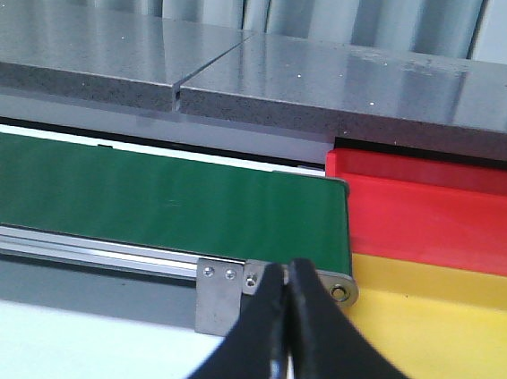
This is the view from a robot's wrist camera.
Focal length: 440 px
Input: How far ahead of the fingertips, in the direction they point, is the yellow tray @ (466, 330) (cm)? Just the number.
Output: 20.2
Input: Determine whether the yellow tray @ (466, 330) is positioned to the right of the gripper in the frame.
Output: Yes.
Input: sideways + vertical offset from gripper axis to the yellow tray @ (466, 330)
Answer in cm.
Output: right: 14.6, then down: 17.8
